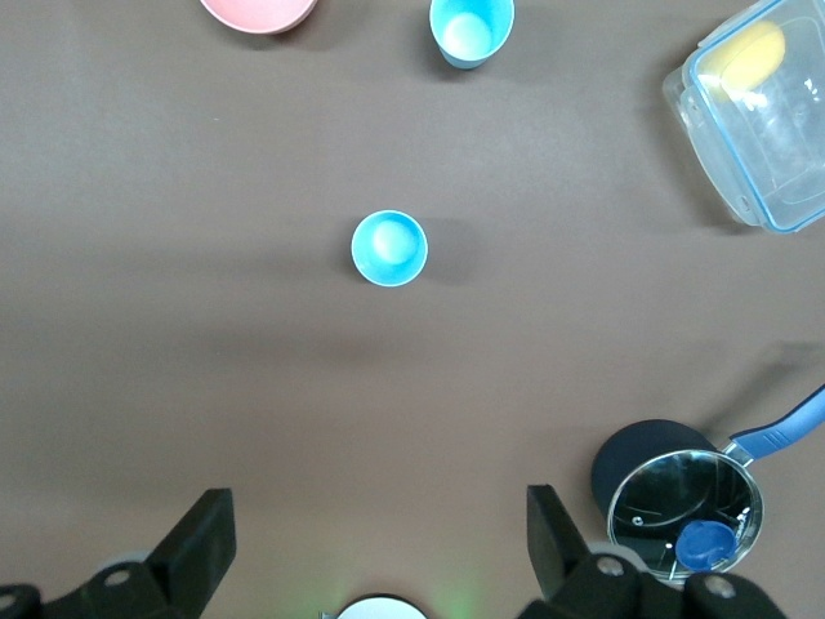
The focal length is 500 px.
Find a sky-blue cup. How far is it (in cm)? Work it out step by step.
Location: (388, 249)
Edges: (389, 210), (389, 286)
Size in the image = 286 - 210 = 76 px
True size ≈ 8.4 cm
Distance from the camera = focal length · true size / size in the image = 500 · 8.4 / 76 = 55.3 cm
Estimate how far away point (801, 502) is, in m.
0.633
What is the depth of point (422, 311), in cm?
60.2
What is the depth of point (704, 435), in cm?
62.3
